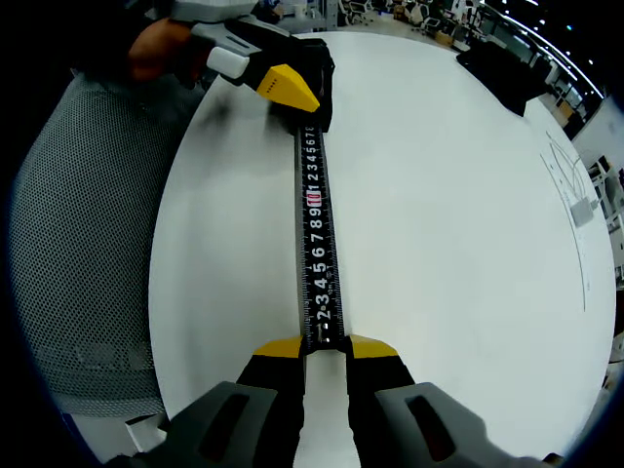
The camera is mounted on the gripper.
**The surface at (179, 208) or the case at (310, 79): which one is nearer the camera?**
the case at (310, 79)

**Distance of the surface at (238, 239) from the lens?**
about 14.9 cm

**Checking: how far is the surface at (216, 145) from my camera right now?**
about 18.5 cm

